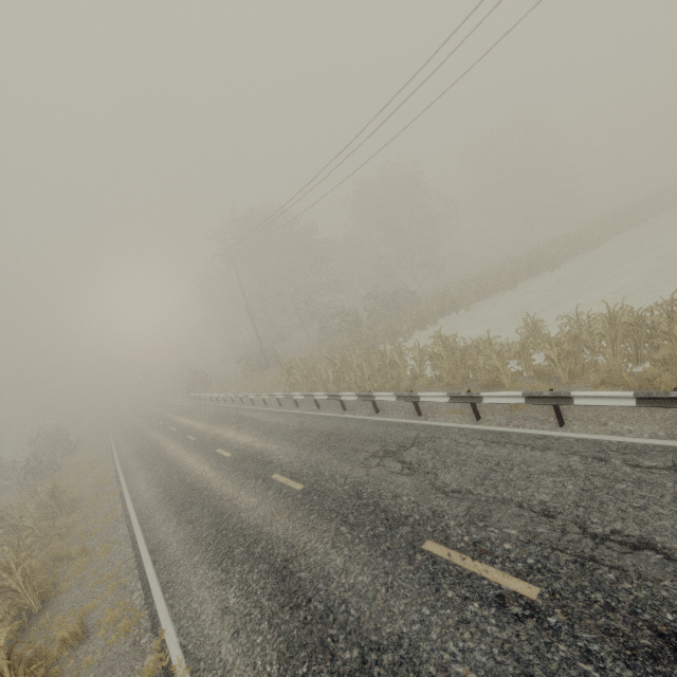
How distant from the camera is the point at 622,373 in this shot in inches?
302

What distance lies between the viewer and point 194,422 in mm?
22922

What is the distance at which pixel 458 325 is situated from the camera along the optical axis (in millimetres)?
22531

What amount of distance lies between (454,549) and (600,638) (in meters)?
1.95

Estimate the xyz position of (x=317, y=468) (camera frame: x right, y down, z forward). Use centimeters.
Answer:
(-58, 366, 955)

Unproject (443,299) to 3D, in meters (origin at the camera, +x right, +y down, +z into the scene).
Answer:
(7.72, -2.83, 24.84)

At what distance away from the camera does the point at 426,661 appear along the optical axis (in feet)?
12.9

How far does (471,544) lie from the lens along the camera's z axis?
5.18 metres

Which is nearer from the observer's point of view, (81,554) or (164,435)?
(81,554)

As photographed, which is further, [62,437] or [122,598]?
[62,437]

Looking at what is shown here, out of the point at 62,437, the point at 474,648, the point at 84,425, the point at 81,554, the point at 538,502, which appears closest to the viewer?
the point at 474,648

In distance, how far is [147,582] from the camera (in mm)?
7914

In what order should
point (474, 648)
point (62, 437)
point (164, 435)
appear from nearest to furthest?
1. point (474, 648)
2. point (164, 435)
3. point (62, 437)

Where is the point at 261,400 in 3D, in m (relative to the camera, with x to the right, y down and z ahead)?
(-5.06, 4.08, 22.31)

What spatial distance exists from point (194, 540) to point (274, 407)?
1034 centimetres

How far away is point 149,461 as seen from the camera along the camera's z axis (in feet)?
58.9

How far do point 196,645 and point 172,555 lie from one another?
336 cm

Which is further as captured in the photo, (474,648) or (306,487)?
(306,487)

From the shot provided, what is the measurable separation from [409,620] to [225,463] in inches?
390
